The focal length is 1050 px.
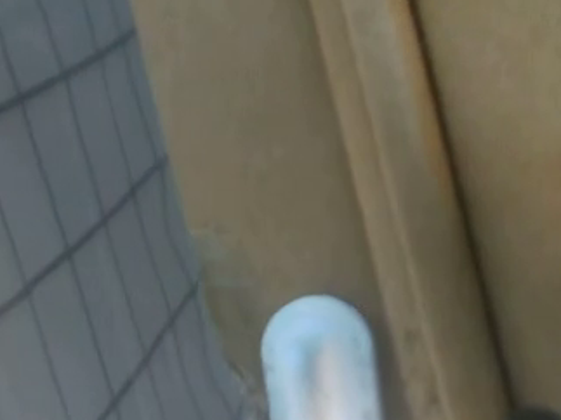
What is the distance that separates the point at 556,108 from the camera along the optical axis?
13.1cm

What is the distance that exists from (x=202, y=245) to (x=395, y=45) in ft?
0.133

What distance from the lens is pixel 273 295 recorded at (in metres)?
0.149

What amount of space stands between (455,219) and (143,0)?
5.4cm

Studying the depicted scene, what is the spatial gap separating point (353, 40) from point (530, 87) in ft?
0.074

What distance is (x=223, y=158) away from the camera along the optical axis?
0.149 meters

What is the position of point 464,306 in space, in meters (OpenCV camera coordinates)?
(0.024, 0.012, 0.136)

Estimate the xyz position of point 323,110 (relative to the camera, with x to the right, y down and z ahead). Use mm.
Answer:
(6, -13, 143)

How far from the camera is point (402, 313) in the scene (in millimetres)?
139

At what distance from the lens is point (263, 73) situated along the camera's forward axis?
0.479 feet

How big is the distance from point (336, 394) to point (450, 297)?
0.070 feet

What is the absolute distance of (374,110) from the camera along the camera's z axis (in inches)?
5.34

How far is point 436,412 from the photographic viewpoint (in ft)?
0.451

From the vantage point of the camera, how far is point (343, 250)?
0.144 metres

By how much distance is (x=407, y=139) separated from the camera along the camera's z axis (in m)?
0.135

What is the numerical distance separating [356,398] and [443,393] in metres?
0.013

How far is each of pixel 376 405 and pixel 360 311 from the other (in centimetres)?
1.3

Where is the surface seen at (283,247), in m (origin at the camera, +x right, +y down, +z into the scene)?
(0.001, 0.005, 0.147)
